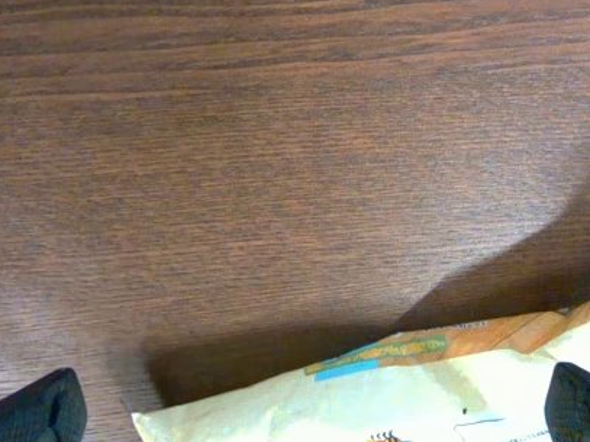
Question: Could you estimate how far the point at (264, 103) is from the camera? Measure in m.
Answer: Its depth is about 0.152 meters.

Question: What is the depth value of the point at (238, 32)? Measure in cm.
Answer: Depth: 14.6 centimeters.

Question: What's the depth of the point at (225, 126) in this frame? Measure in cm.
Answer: 15.4 centimeters from the camera.

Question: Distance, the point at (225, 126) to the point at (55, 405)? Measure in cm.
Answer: Around 9.5 centimeters, point to point.

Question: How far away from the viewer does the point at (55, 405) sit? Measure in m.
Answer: It's about 0.087 meters away.

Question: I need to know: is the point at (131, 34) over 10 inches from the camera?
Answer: No.

